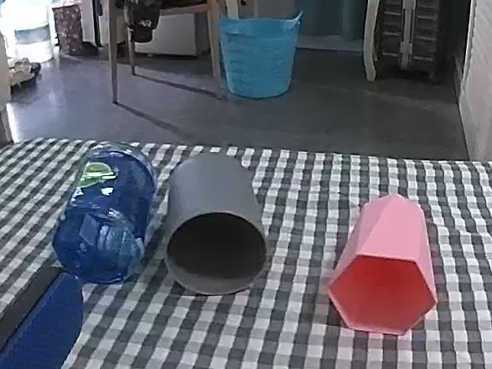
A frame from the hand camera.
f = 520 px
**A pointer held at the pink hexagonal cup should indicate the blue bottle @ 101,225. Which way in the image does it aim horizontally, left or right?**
left

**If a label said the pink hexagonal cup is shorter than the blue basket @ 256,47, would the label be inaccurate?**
no

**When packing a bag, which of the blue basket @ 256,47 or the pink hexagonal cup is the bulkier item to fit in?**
the blue basket

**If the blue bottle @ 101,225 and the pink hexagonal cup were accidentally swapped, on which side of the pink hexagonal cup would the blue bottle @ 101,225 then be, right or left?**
right

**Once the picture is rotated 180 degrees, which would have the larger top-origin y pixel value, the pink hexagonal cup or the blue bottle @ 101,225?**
the blue bottle

